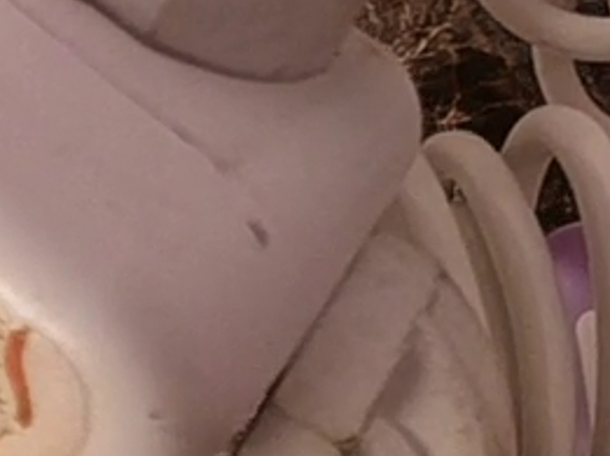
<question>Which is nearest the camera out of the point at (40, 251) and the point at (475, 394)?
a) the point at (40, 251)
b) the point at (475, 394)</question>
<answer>a)</answer>
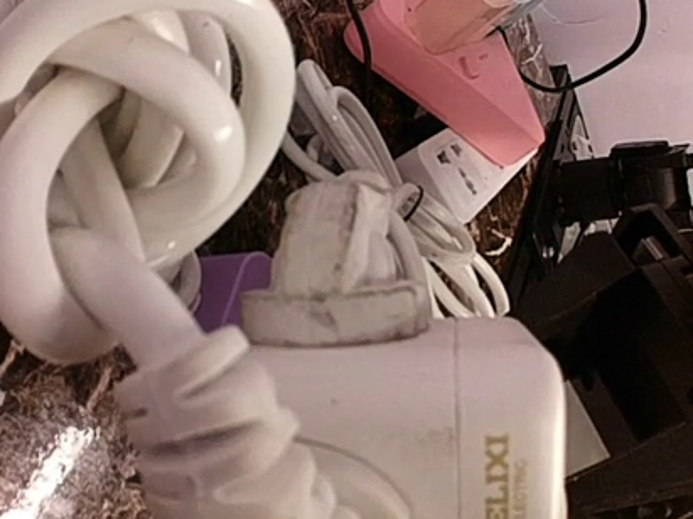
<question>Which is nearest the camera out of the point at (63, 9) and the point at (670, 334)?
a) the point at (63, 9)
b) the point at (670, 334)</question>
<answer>a)</answer>
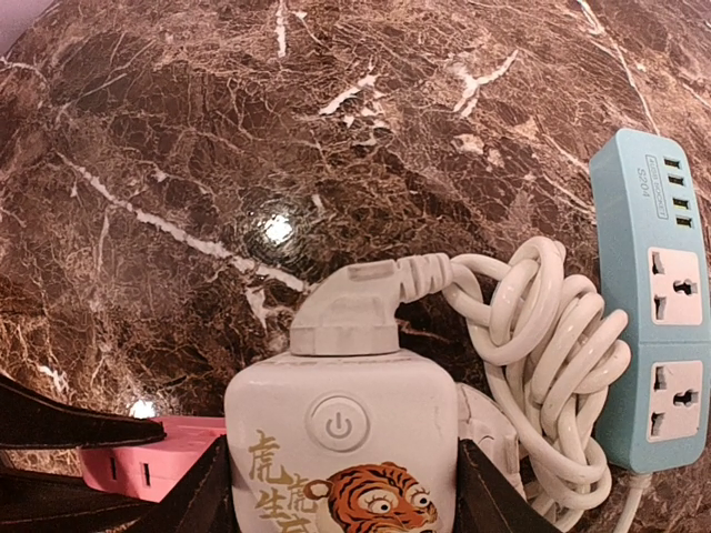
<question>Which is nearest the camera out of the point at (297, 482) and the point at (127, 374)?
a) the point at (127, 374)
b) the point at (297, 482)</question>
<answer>b)</answer>
